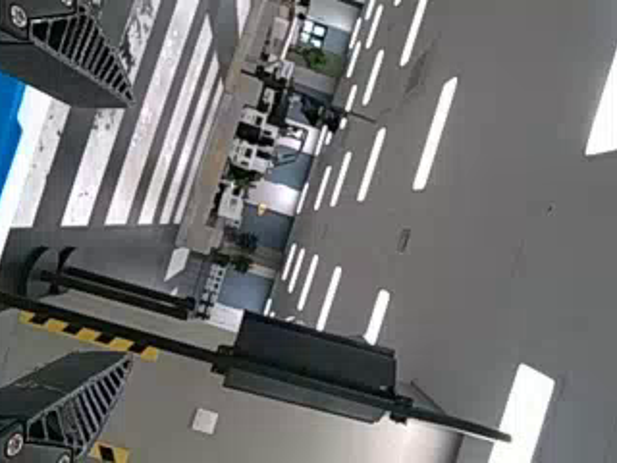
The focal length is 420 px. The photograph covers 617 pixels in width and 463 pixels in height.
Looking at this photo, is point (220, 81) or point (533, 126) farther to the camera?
point (220, 81)

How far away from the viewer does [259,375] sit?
165.9 centimetres

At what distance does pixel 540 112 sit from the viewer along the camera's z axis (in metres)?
2.808

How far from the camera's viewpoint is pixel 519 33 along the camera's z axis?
3409 millimetres

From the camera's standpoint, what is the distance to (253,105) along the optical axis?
282.69 inches

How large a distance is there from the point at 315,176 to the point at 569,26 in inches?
322.10

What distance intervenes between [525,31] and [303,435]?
11.079ft

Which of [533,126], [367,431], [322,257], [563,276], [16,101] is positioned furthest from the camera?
[322,257]

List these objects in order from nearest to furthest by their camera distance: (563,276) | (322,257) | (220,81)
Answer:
(563,276)
(220,81)
(322,257)

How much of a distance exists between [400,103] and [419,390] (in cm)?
421.5

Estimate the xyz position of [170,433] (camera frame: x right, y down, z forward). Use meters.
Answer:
(-0.778, 1.138, 2.308)

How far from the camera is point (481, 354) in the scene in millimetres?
2664

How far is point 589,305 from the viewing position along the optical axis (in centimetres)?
200.3

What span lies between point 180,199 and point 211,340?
341.6cm

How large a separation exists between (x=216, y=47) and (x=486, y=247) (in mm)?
3808

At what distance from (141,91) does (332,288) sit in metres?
4.345

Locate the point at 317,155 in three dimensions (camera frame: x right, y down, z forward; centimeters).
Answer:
(20.8, -196.3, 1077.1)

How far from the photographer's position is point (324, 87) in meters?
10.585

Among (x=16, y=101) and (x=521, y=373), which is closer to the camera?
(x=16, y=101)

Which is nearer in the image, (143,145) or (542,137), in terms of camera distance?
(542,137)

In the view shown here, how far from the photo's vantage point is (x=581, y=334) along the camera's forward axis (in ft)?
6.535

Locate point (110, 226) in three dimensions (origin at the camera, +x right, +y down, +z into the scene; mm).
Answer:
(-1581, -38, 3251)

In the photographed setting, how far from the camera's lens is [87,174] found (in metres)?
2.522
